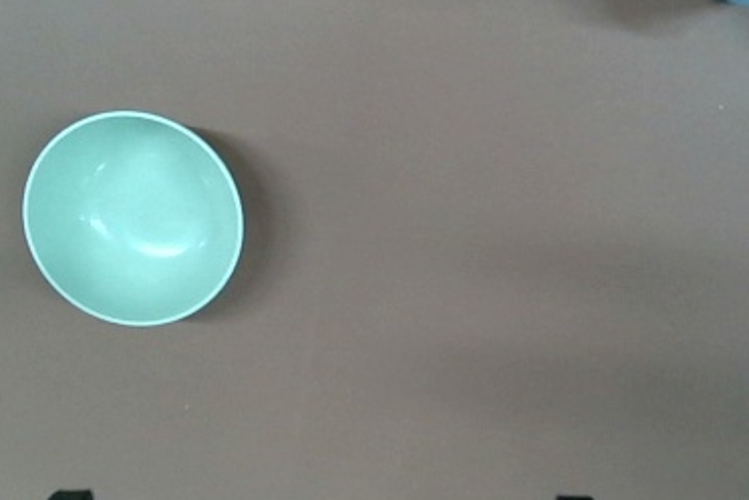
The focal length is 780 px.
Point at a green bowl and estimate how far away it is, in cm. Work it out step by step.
Position in the image: (131, 218)
Opposite edges: (23, 218), (244, 218)
Apparent size = 244 - 23 = 221 px
True size ≈ 13.5 cm
Distance from the camera = focal length × true size / apparent size = 780 × 13.5 / 221 = 47.6 cm
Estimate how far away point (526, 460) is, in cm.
56.9
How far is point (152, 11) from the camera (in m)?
0.50
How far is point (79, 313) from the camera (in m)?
0.55
